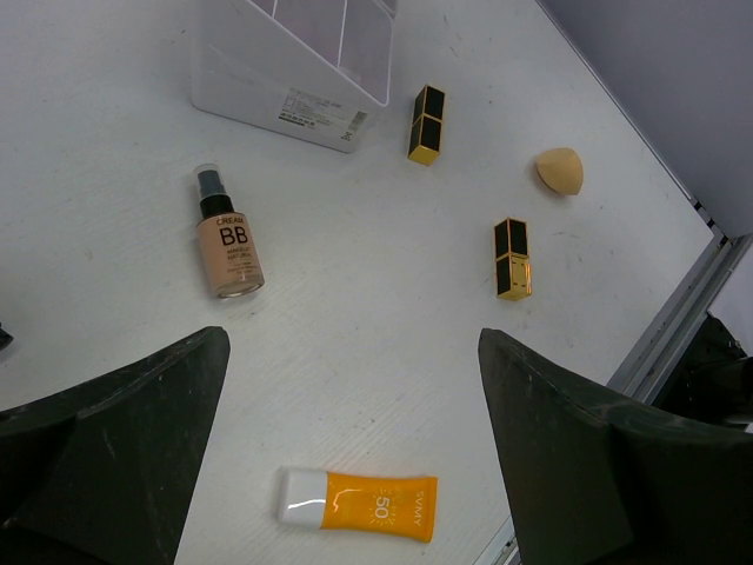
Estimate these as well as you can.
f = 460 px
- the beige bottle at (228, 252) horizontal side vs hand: left
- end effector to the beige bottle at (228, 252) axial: 5.2 in
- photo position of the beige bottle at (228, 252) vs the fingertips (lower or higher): higher
